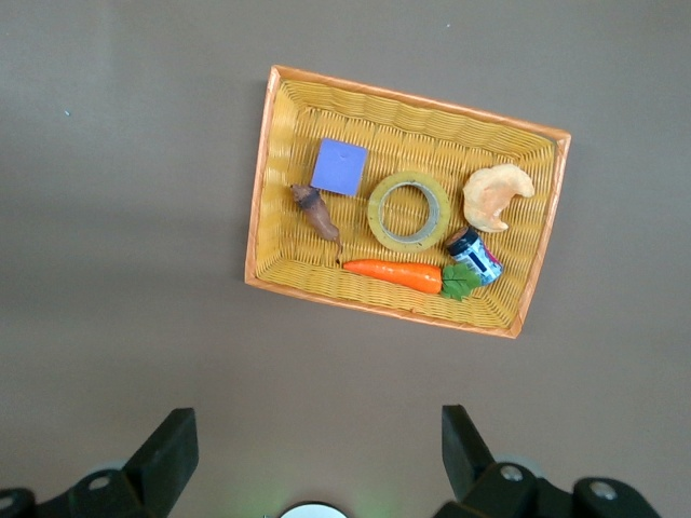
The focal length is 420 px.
Query: How big is the gap between the gripper tips and the purple cube, in m? Tell me briefly.
Result: Approximately 0.412 m.
Query: how far the tape from gripper fingers
(in m) Tell me briefly.
Result: 0.436 m away.
